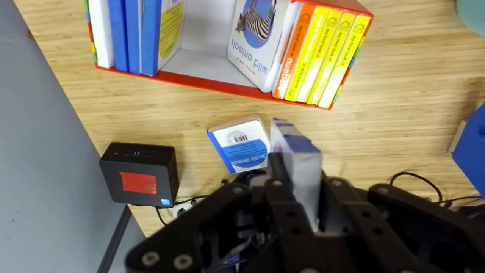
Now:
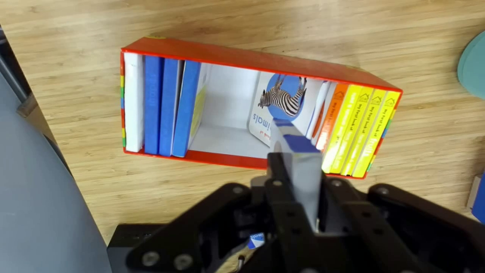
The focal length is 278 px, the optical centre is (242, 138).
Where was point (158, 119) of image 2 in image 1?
[125, 35]
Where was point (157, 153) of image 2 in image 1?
[127, 70]
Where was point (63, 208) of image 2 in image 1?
[79, 132]
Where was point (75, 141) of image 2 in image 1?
[63, 59]
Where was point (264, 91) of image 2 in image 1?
[241, 14]
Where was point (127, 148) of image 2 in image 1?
[99, 64]
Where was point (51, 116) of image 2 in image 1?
[38, 33]
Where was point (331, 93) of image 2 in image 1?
[297, 15]
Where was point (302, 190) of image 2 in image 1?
moved
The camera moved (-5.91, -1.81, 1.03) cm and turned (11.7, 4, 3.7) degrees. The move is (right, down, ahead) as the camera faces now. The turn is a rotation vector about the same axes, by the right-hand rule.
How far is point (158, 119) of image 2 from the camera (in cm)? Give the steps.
Same point in image 1: (125, 35)
Lens distortion: small
With the camera's turn undone = (125, 35) rotated by (-11.7, -4, -3.7) degrees = (103, 102)
Shift in x = 103 - 158 = -55 px
Pixels from centre = 103 - 242 = -139 px
Depth = (focal length × move right - pixels from centre × move ahead) / shift = (278 × (-5.91) - (-139) × 1.03) / (-55) = (-1642.98 - (-143.17)) / (-55) = -1499.81 / (-55) = 27.3 cm
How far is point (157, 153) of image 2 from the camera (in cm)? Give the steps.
Same point in image 1: (127, 70)
Lens distortion: small
With the camera's turn undone = (127, 70) rotated by (-11.7, -4, -3.7) degrees = (104, 135)
Shift in x = 104 - 157 = -53 px
Pixels from centre = 104 - 242 = -138 px
Depth = (focal length × move right - pixels from centre × move ahead) / shift = (278 × (-5.91) - (-138) × 1.03) / (-53) = (-1642.98 - (-142.14)) / (-53) = -1500.84 / (-53) = 28.3 cm
